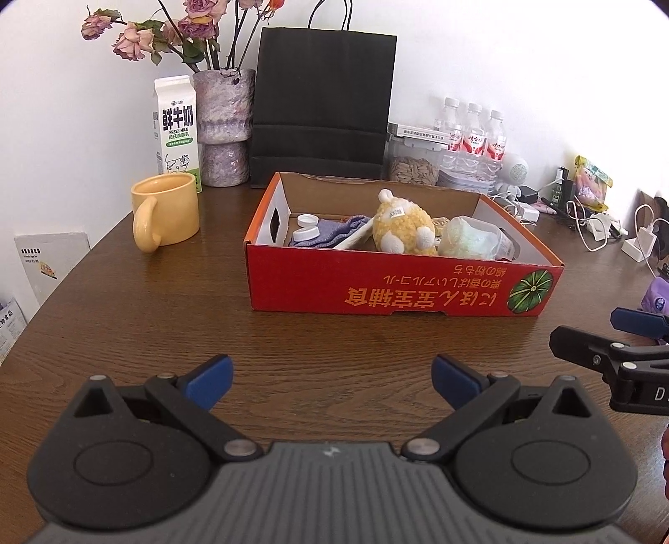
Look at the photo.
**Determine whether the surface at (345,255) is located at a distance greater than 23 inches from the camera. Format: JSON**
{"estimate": false}

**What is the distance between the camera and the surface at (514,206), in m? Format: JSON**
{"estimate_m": 0.597}

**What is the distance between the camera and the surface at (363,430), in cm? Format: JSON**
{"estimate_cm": 19.3}

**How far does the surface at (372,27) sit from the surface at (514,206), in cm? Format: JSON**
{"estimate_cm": 50.3}

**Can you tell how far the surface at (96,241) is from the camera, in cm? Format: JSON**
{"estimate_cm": 72.5}

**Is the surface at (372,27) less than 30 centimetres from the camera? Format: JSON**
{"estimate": false}

